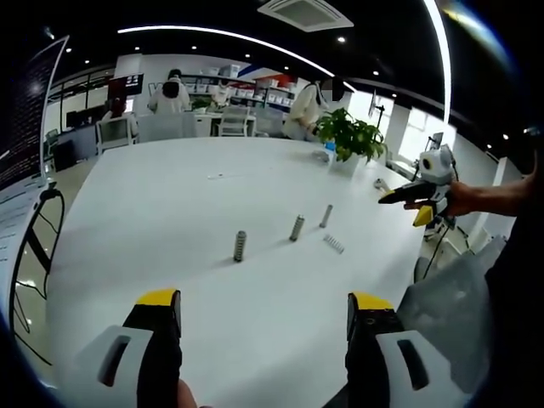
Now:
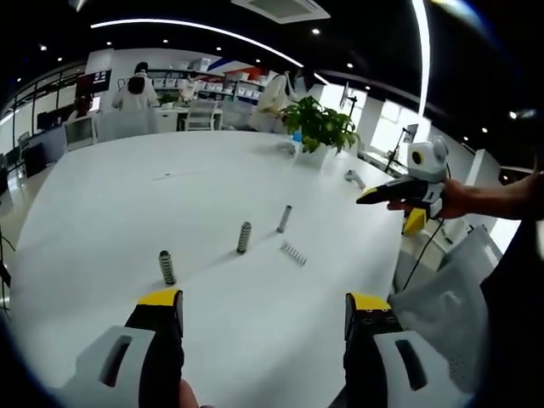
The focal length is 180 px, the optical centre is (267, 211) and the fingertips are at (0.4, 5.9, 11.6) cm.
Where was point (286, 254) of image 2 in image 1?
[328, 244]
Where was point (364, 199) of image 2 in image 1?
[384, 199]
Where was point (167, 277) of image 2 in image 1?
[237, 254]
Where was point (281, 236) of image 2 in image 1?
[323, 230]
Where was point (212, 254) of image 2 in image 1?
[267, 241]
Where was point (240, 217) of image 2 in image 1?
[288, 213]
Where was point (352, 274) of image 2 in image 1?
[382, 261]
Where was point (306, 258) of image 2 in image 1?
[344, 247]
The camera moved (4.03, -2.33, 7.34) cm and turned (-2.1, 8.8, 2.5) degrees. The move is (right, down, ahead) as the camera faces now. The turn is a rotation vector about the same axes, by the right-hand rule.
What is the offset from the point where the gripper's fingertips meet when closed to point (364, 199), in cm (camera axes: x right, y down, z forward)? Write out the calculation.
In image 1: (384, 199)
Lens distortion: too large to triangulate
Depth by eye: about 30.0 cm
Right of the camera: about 18.0 cm
Down from the camera: about -2.3 cm
Offset = (right, down, depth) - fingertips = (18.0, -2.3, 30.0) - (0.4, 5.9, 11.6) = (17.6, -8.2, 18.4) cm
Is that point where the fingertips would close? no
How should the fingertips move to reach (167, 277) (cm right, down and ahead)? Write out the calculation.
In image 1: (237, 254)
Lens distortion: too large to triangulate
Depth by eye: about 19.1 cm
Right of the camera: about -12.8 cm
Down from the camera: about 8.3 cm
Offset = (right, down, depth) - fingertips = (-12.8, 8.3, 19.1) - (0.4, 5.9, 11.6) = (-13.2, 2.4, 7.5) cm
Is that point where the fingertips would close? no
